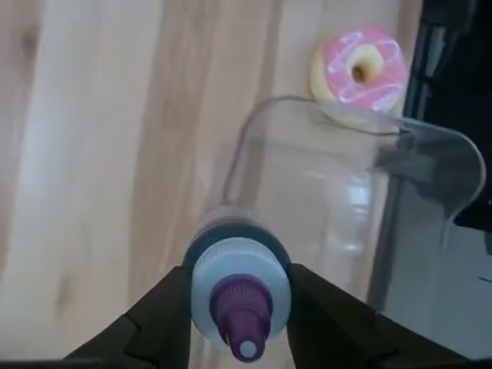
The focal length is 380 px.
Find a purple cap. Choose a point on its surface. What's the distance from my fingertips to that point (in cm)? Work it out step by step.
Where the fingertips would meet: pixel (241, 282), depth: about 11.0 cm
Purple cap: pixel (241, 300), depth: about 9.2 cm
Forward = object depth - fingertip depth = 9.2 - 11.0 = -1.8 cm
Right of the fingertips: about -0.1 cm
Down from the fingertips: about 0.1 cm
Straight-line distance = sqrt(forward^2 + right^2 + down^2) = sqrt((-1.8)^2 + (-0.1)^2 + 0.1^2) = 1.8 cm
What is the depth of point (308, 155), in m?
0.34
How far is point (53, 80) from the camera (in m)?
0.30
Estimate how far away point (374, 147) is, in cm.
35.1
